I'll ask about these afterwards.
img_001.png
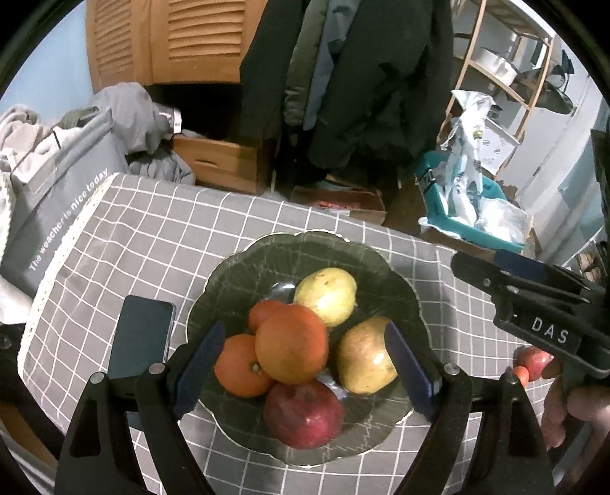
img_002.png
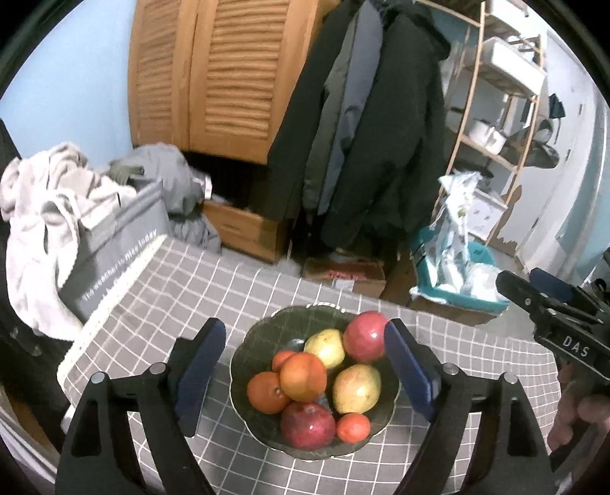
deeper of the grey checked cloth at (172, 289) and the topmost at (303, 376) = the grey checked cloth
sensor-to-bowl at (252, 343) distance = 332 mm
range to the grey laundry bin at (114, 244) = 349 mm
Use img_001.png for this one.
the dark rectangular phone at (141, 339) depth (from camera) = 210 mm
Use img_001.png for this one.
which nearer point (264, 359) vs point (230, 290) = point (264, 359)
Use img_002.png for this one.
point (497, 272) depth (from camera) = 530 mm
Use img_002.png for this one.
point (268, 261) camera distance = 956 mm
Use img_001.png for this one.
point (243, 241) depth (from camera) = 299 mm
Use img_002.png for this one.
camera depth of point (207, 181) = 859 mm
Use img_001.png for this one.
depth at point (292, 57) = 335 mm
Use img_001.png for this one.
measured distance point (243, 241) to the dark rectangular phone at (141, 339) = 181 mm
